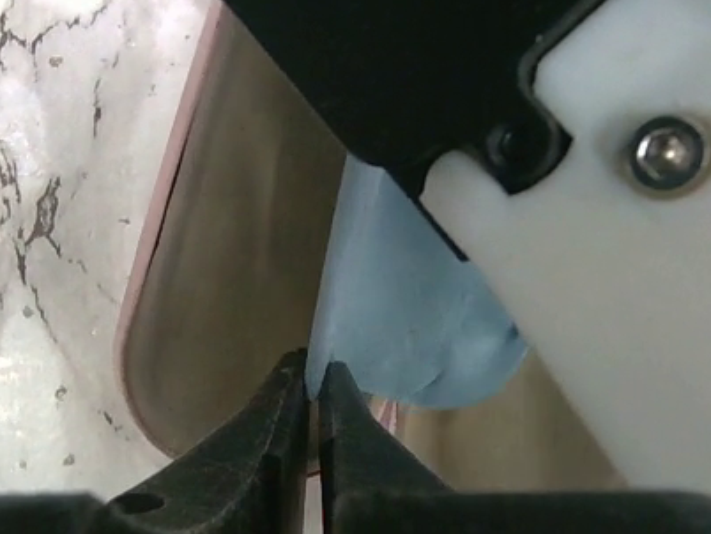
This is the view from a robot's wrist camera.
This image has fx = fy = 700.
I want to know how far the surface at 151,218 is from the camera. Maybe 159 millimetres.
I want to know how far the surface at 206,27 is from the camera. Maybe 167 millimetres.
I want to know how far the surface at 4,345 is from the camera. Maybe 149 millimetres.
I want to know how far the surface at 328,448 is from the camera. Maybe 97 millimetres.
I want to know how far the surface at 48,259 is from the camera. Maybe 154 millimetres.
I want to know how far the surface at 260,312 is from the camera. Maybe 150 millimetres.
